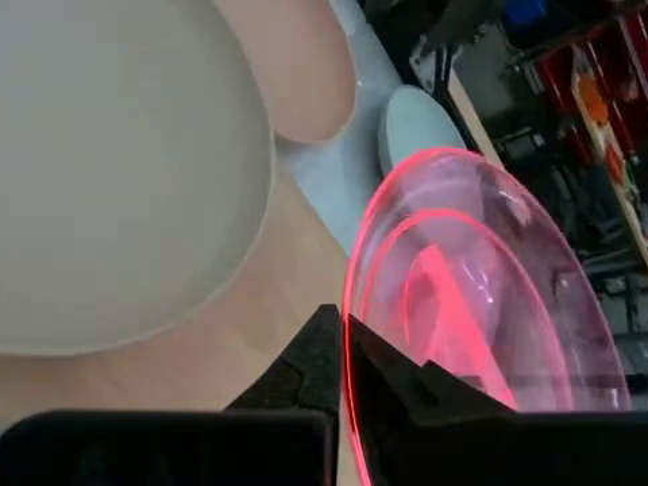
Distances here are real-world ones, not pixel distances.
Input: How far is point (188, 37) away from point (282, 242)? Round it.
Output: Around 12 centimeters.
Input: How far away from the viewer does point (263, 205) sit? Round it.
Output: I'd say 20 centimeters.
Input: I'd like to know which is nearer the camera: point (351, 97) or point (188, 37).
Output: Point (188, 37) sits closer.
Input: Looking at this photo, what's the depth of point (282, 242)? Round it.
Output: It's 26 centimeters away.
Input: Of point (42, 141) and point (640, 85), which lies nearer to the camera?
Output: The nearer one is point (42, 141).
